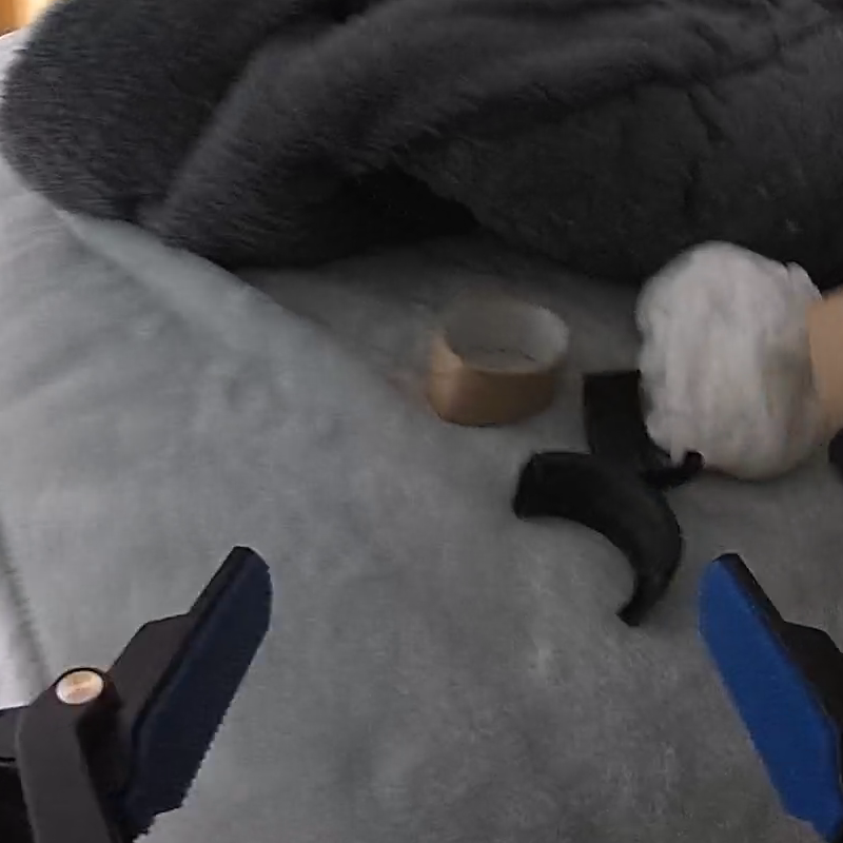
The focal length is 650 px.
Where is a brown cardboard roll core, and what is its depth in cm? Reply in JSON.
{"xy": [498, 350], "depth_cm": 21.0}
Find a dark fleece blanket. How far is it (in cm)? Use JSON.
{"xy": [294, 83], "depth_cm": 19.9}
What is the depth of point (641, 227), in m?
0.250
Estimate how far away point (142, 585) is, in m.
0.143
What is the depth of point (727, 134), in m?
0.252
